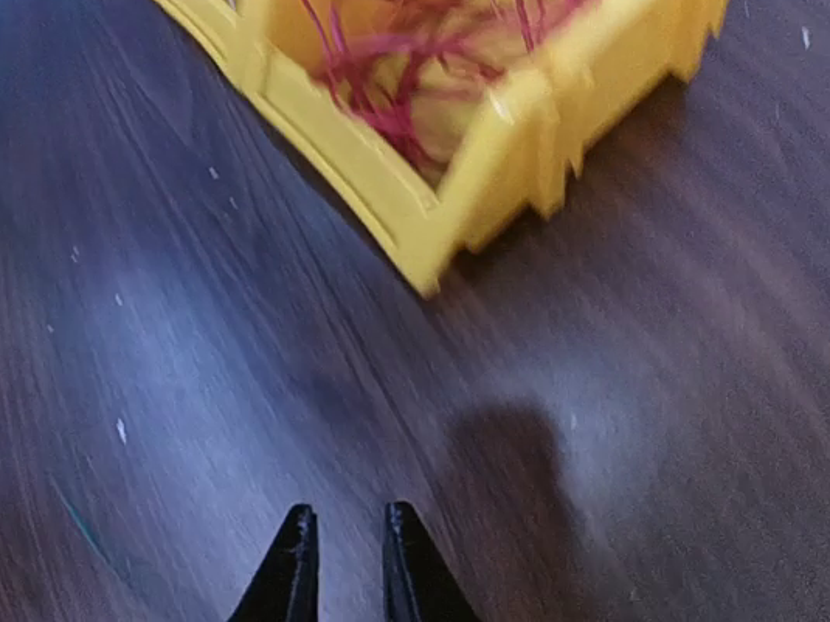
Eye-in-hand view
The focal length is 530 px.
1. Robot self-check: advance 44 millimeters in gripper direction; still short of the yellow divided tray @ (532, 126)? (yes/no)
yes
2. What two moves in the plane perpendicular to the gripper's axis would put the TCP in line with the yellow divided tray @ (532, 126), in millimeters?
right by 45 millimeters, up by 65 millimeters
